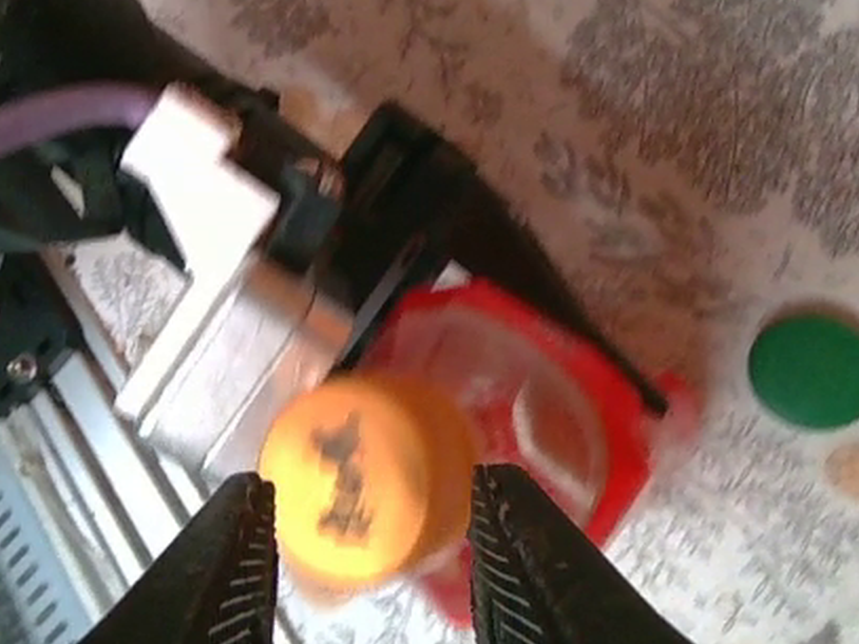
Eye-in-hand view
If you nudge a selection box from the orange cap at pixel <368, 457> to the green cap at pixel <813, 368> on this image using arrow keys, do you press left or right? Right.
In the camera's view, would moving the gripper a little to the left bring it sideways nearer to the green cap at pixel <813, 368>? No.
